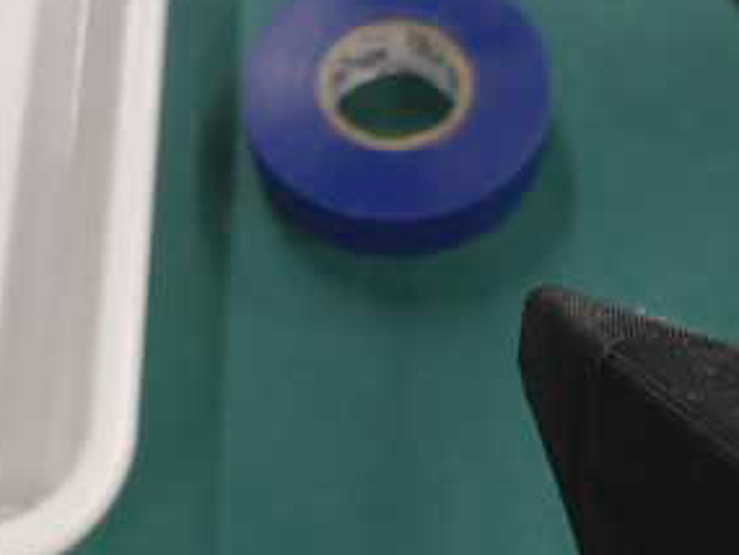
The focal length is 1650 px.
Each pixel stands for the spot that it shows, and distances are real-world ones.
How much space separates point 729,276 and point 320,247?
96 millimetres

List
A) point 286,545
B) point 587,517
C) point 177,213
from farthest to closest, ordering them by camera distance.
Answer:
point 177,213 → point 286,545 → point 587,517

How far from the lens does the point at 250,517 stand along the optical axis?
0.368m

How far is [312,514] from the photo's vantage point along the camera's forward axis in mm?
369

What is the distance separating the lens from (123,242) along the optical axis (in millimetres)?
353

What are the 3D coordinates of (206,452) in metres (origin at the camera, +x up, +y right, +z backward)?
(-0.040, -0.037, -0.376)

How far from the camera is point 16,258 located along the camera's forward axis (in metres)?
0.398

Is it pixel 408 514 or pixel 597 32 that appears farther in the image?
pixel 597 32

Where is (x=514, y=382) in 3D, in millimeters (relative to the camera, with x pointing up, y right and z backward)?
(-24, 33, -383)

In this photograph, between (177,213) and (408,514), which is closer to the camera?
(408,514)

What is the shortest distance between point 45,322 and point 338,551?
9.0 centimetres

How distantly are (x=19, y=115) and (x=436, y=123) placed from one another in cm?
10.7

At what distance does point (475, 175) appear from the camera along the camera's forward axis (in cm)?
38.8

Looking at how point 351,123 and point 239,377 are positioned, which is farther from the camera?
point 351,123

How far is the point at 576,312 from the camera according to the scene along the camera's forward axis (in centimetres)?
15.2

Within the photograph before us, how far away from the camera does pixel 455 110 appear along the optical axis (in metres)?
0.397

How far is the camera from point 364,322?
39.0 cm

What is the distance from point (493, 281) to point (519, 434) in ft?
0.128

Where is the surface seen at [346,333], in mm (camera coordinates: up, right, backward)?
(-13, -5, -389)

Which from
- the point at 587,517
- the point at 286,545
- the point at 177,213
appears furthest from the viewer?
the point at 177,213

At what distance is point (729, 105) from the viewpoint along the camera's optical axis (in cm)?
41.7

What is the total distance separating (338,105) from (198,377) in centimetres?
8.1

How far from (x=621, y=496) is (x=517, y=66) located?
27.0 centimetres
